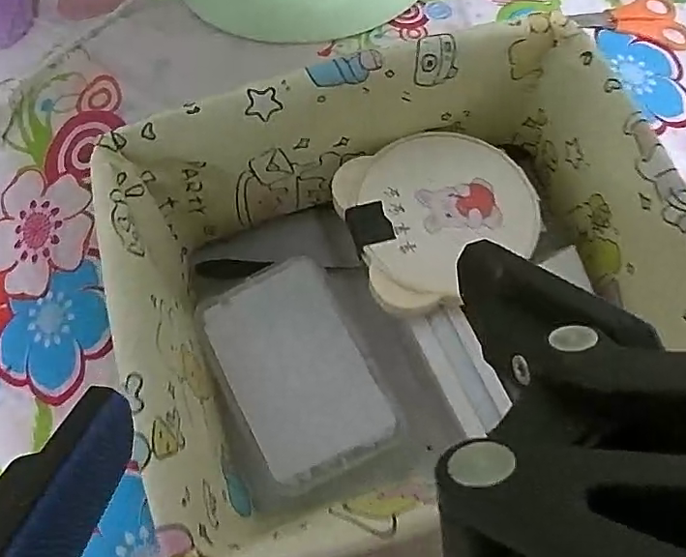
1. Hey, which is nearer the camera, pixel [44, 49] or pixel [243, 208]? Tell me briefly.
Pixel [243, 208], it seems.
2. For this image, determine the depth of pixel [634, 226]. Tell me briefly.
About 20.9 cm from the camera.
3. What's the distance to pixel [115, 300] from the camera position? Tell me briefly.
Approximately 17.5 cm.
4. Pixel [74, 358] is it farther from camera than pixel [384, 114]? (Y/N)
Y
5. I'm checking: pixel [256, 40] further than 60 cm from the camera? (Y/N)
N
